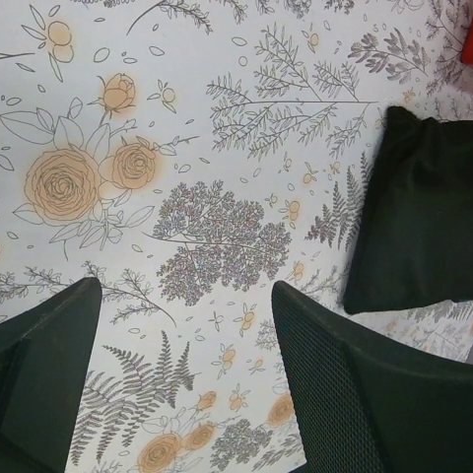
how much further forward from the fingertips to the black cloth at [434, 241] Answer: About 16.6 cm along the axis.
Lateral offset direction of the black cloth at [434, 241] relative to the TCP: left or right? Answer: Easy: right.
